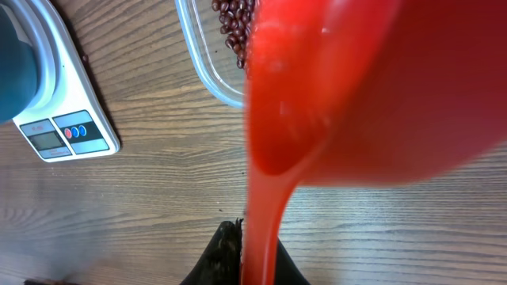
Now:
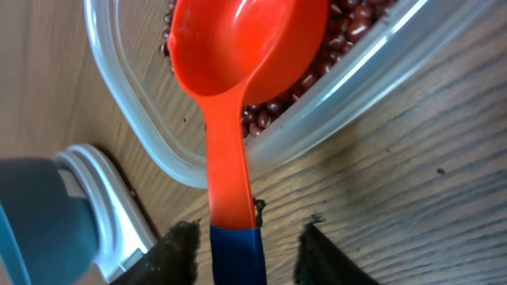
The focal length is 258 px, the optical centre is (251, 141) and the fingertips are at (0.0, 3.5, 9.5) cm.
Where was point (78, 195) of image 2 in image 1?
[25, 40]
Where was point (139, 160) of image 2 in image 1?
[103, 32]
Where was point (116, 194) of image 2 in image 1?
[68, 53]
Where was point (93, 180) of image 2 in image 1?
[43, 29]
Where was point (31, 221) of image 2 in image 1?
out of view
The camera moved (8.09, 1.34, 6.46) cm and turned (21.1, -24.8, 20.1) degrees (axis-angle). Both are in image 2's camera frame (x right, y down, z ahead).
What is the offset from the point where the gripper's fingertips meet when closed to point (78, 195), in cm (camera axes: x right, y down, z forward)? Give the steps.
In image 1: (25, 40)
Lens distortion: small
Corrected for the turn = (25, 40) rotated by (-21.1, 24.8, -20.1) degrees = (176, 196)
Parallax in x = 176 - 78 = 98 px
Pixels from centre = 176 - 251 = -75 px
Depth = (focal length * move right - pixels from centre * move ahead) / parallax = (258 * 8.09 - (-75) * 6.46) / 98 = (2087.22 - (-484.5)) / 98 = 2571.72 / 98 = 26.2 cm
Right of the camera ~ -17.7 cm
Down from the camera ~ 5.6 cm
From the fingertips = (right, down, depth) - fingertips = (-17.7, 5.6, 26.2) - (0.0, 3.5, 9.5) = (-17.7, 2.1, 16.7) cm
Would the fingertips close on that exact spot? no
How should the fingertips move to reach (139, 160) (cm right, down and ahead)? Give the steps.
In image 1: (103, 32)
Lens distortion: small
Corrected for the turn = (103, 32) rotated by (-21.1, 24.8, -20.1) degrees = (224, 168)
Parallax in x = 224 - 139 = 85 px
Pixels from centre = 224 - 251 = -27 px
Depth = (focal length * move right - pixels from centre * move ahead) / parallax = (258 * 8.09 - (-27) * 6.46) / 85 = (2087.22 - (-174.42)) / 85 = 2261.64 / 85 = 26.6 cm
Right of the camera = (x - centre x) * depth / focal length = (139 - 251) * 26.6 / 258 = -11.5 cm
Down from the camera = (y - centre y) * depth / focal length = (160 - 141) * 26.6 / 258 = 2.0 cm
From the fingertips = (right, down, depth) - fingertips = (-11.5, 2.0, 26.6) - (0.0, 3.5, 9.5) = (-11.5, -1.5, 17.1) cm
Would the fingertips close on that exact spot? no
